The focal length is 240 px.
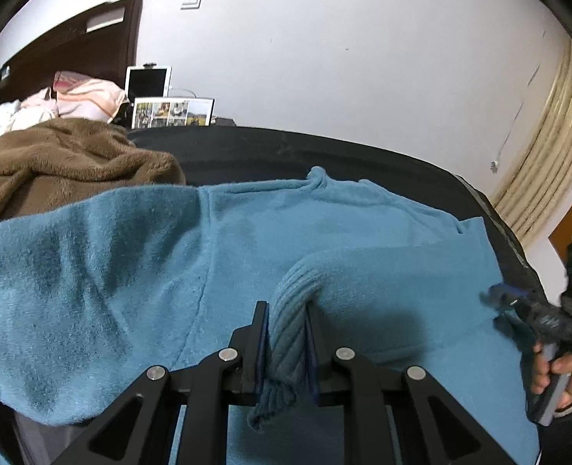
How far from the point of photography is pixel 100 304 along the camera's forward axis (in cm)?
11.7

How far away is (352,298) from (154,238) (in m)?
0.150

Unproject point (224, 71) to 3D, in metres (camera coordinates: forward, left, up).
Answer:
(0.756, 0.238, 0.640)

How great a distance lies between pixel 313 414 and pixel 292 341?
6.6cm

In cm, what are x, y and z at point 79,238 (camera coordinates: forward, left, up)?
(11.6, 14.1, -0.1)

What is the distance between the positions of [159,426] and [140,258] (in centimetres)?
13.6

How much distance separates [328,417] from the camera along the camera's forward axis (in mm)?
113

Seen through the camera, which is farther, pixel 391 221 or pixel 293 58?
pixel 293 58

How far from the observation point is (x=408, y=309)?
156mm

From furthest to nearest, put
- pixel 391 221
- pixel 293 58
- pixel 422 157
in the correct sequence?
pixel 422 157, pixel 293 58, pixel 391 221

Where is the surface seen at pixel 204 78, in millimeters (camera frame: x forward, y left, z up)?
(773, 326, 631)

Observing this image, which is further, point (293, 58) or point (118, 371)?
point (293, 58)

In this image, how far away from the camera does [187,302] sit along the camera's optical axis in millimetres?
153

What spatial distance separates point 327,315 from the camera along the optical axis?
0.433ft

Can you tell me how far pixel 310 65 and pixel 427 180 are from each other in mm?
625

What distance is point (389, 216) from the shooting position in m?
0.289

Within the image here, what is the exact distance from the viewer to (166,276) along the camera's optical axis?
6.38 inches

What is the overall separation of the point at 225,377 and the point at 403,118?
1052 millimetres

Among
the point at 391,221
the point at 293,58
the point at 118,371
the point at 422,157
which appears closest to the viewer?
the point at 118,371

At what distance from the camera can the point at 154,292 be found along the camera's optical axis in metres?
0.149

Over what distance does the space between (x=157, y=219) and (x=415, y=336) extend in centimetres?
22.2

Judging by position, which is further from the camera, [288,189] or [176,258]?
[288,189]

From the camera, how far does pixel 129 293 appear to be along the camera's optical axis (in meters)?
0.136
